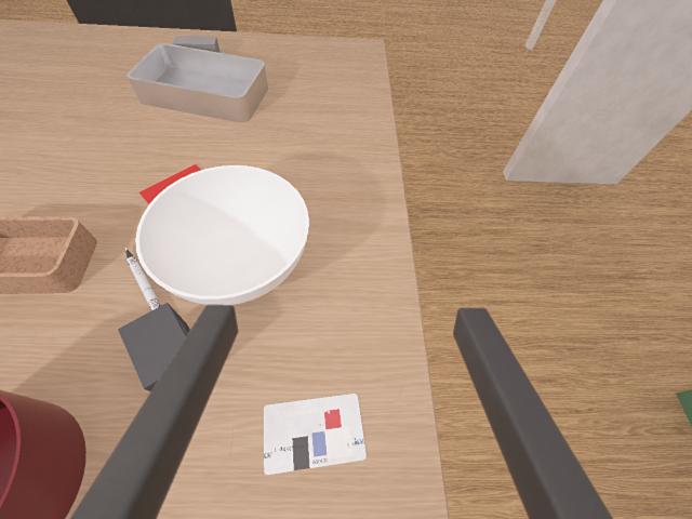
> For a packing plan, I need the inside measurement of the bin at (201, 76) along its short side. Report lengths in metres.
0.10 meters
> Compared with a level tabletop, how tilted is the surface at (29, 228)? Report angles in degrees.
90°
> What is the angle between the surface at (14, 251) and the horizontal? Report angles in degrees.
0°
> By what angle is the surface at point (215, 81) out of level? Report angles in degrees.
0°
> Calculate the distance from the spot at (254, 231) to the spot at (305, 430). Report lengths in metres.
0.22 meters
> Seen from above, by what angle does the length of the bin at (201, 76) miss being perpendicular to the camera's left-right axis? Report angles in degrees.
83°
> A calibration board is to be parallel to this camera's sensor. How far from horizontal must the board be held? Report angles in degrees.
32°
